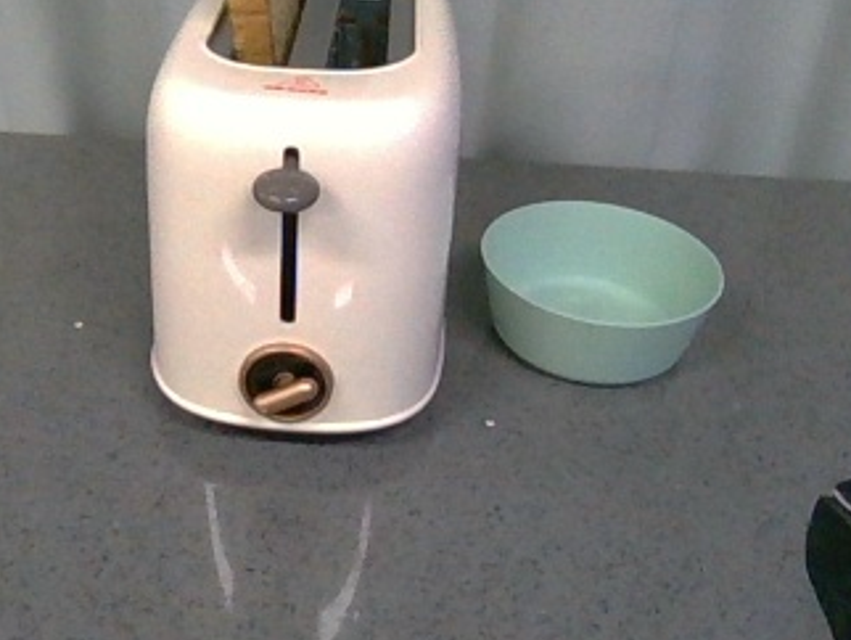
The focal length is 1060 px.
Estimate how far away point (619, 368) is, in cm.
50.4
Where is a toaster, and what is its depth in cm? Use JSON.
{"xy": [302, 181], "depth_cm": 38.0}
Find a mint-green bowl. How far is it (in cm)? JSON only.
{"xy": [601, 289], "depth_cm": 58.0}
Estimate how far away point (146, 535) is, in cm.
42.7
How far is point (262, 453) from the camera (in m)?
0.471
